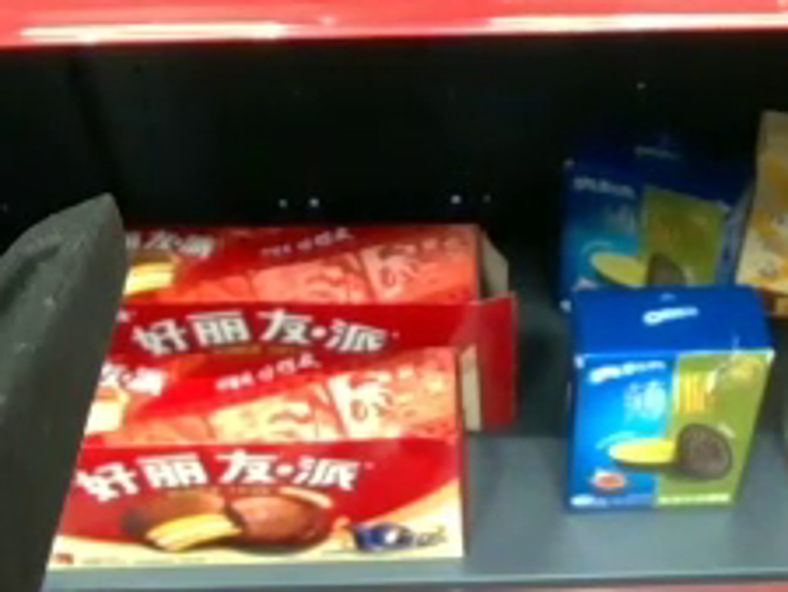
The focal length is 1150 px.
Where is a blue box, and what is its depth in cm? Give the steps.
Pixel: (674, 341)
Edges: (576, 399), (761, 399)
Size in the image = 761 - 576 = 185 px
Real size ≈ 9.7 cm
Distance = focal length · real size / size in the image = 1150 · 9.7 / 185 = 60.3 cm
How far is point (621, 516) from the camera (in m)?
0.66
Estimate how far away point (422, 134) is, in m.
0.74
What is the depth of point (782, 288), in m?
0.70
